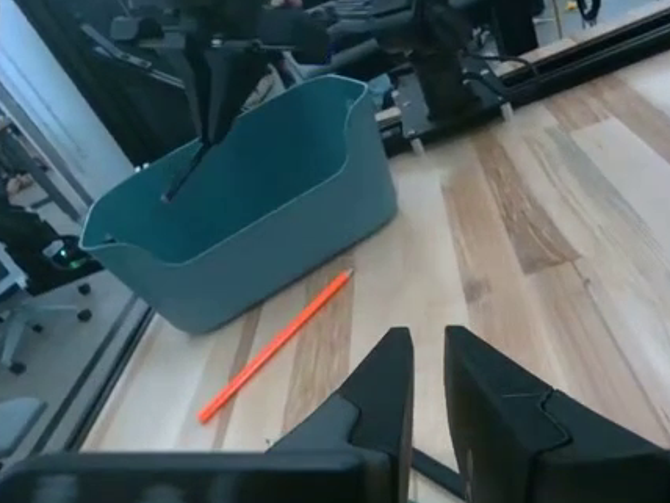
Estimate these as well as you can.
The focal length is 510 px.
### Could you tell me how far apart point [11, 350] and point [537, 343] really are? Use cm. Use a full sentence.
Point [537, 343] lies at a distance from point [11, 350] of about 311.1 cm.

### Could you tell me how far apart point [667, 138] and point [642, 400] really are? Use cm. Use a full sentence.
Point [642, 400] lies at a distance from point [667, 138] of about 26.1 cm.

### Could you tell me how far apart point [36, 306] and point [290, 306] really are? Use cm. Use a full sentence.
Point [290, 306] lies at a distance from point [36, 306] of about 311.4 cm.

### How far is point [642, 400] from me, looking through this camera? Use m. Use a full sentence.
Point [642, 400] has a depth from the camera of 0.235 m.

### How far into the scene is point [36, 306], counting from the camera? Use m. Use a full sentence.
Measured from the camera, point [36, 306] is 3.060 m away.

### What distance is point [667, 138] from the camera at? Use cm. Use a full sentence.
From the viewpoint of this photo, point [667, 138] is 39.5 cm away.

